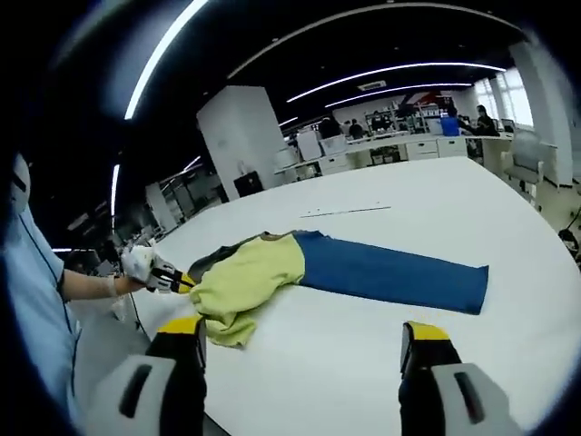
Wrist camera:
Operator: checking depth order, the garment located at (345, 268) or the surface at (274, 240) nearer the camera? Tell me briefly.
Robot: Looks like the garment located at (345, 268).
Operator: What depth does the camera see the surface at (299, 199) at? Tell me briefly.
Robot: 33.9 inches, roughly.
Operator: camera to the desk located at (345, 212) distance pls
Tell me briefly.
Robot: Close to 21.8 inches.
